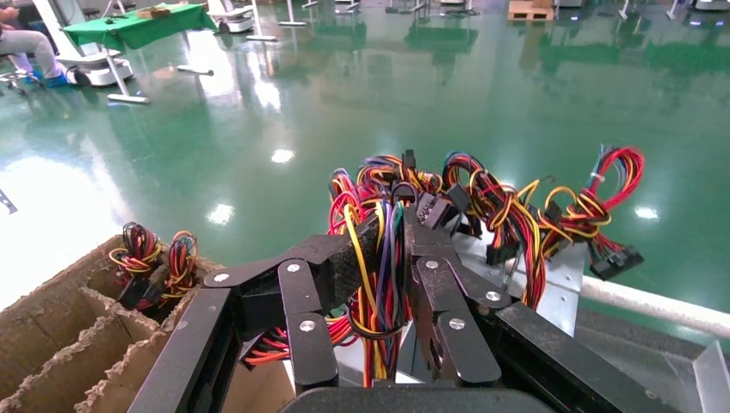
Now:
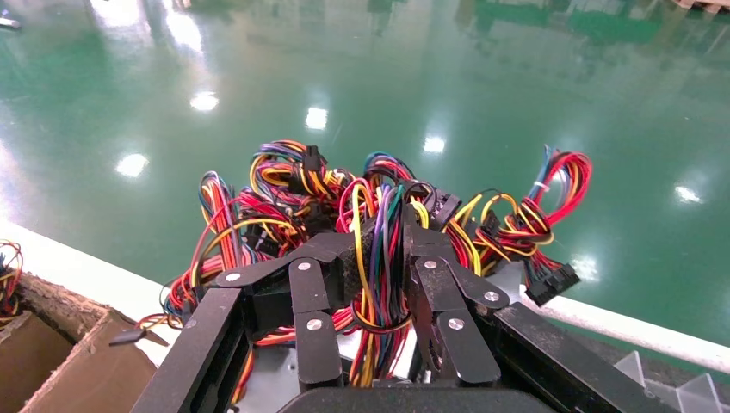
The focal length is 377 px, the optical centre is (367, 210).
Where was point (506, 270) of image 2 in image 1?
[570, 250]
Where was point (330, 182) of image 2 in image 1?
[412, 178]
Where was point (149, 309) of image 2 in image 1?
hidden
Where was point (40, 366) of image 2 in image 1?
hidden
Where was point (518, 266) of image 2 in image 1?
[582, 246]
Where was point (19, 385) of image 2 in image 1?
hidden
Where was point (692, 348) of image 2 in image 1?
out of view
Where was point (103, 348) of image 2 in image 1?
hidden
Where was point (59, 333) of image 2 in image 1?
hidden
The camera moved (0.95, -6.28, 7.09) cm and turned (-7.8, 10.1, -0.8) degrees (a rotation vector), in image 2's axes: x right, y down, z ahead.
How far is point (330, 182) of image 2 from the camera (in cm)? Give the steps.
Match in image 1: (412, 178)
Lens distortion: small
With the camera's turn undone = (412, 178) rotated by (7.8, -10.1, 0.8) degrees = (346, 126)
Disparity in y = 126 - 182 = -56 px
Pixels from centre = 126 - 210 = -84 px
Depth = (focal length * move down - pixels from centre * move ahead) / disparity = (377 * (-6.28) - (-84) * 7.09) / (-56) = (-2367.56 - (-595.56)) / (-56) = -1772 / (-56) = 31.6 cm
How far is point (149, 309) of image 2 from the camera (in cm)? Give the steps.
Match in image 1: hidden, so can't triangulate
Depth: about 59.1 cm
